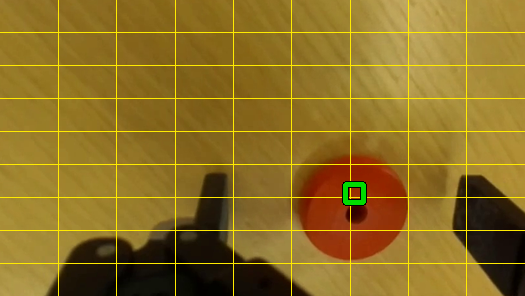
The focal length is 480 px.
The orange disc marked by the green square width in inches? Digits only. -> 1.4
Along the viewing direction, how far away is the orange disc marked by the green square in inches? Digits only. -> 6.3
